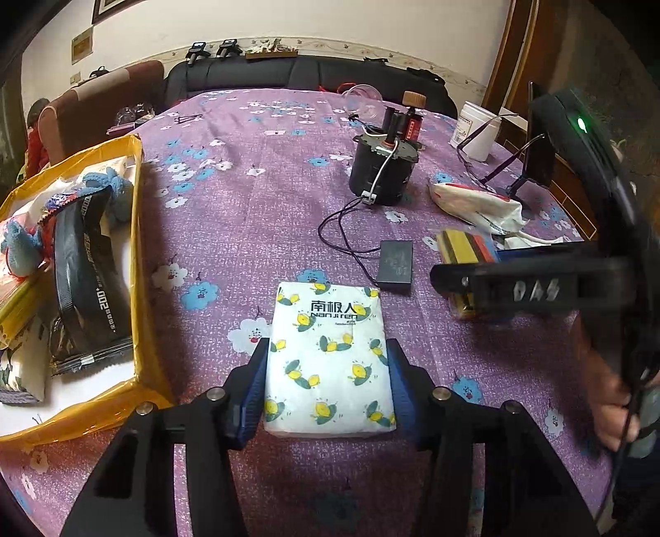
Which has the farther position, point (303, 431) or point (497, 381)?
point (497, 381)

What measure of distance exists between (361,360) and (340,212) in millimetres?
139

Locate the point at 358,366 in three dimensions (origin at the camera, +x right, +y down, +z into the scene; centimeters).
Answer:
(1.2, 3.6, 10.0)

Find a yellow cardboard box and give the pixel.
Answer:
(139, 256)

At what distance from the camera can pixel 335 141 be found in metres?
0.32

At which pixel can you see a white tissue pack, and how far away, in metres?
[326, 314], 0.115 metres

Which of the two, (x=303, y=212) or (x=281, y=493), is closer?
(x=281, y=493)

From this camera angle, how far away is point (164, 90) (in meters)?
1.01

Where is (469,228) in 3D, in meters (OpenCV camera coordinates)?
(0.147, -0.052, 0.234)

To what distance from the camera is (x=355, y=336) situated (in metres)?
0.11

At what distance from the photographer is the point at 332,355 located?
0.333 ft

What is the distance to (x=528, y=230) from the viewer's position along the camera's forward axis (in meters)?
0.27

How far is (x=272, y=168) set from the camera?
248 millimetres

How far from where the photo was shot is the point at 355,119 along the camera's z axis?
1.365 feet

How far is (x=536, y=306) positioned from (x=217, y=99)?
69.2cm

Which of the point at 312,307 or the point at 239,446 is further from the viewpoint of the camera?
the point at 312,307

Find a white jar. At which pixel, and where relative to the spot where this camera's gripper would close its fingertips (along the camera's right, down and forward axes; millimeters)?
[485, 145], offset (308, -294, 248)

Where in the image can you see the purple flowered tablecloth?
(256,231)

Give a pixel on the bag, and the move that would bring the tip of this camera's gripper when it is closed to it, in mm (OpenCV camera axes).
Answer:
(466, 248), offset (111, -58, 52)

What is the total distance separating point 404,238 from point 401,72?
1621 millimetres

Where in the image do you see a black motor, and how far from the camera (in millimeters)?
(382, 174), 205 millimeters

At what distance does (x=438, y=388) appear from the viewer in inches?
3.01

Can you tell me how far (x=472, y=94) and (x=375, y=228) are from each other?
6.599ft
